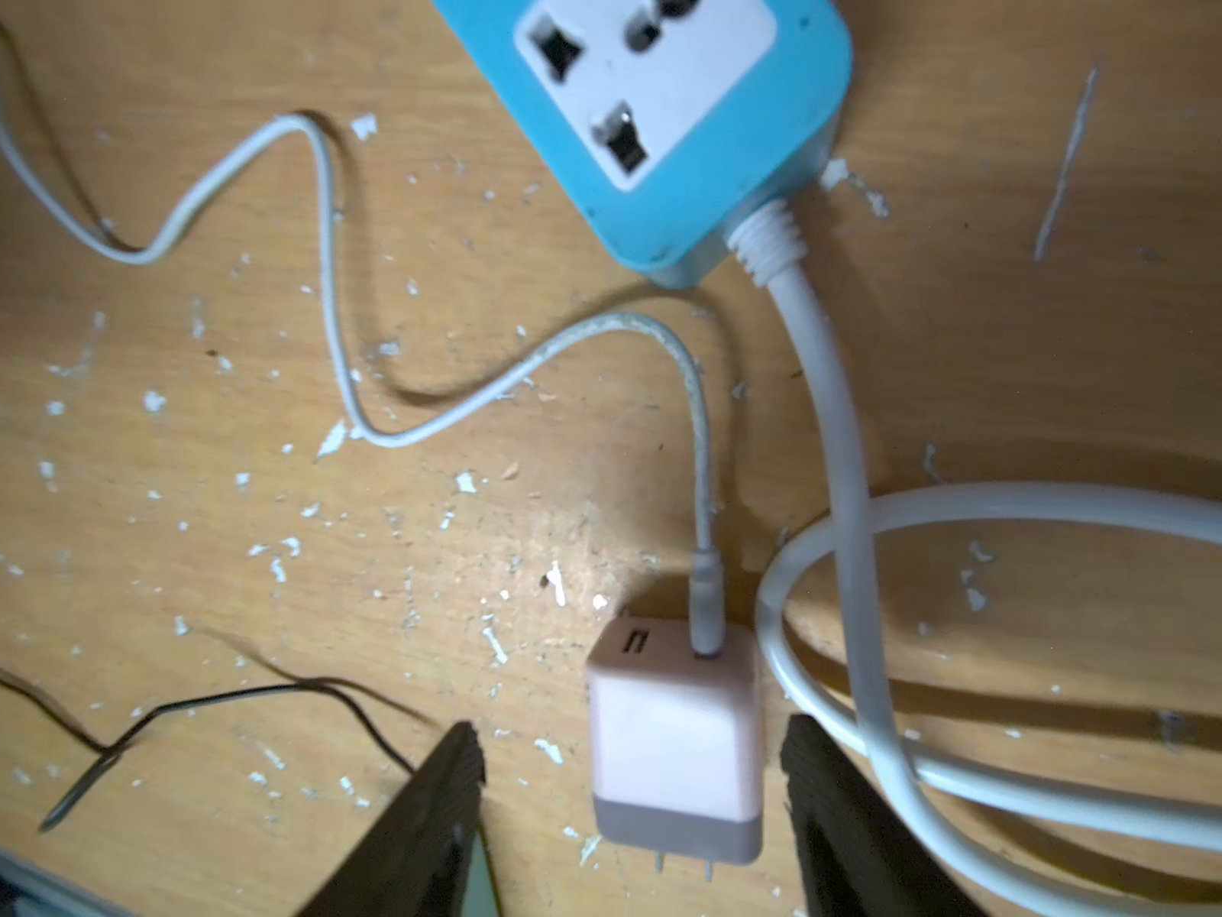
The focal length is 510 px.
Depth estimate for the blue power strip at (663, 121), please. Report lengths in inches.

3.5

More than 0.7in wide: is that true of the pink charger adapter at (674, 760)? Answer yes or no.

Yes

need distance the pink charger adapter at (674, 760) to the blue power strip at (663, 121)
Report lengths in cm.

11.9

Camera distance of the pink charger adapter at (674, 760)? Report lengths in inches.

4.4

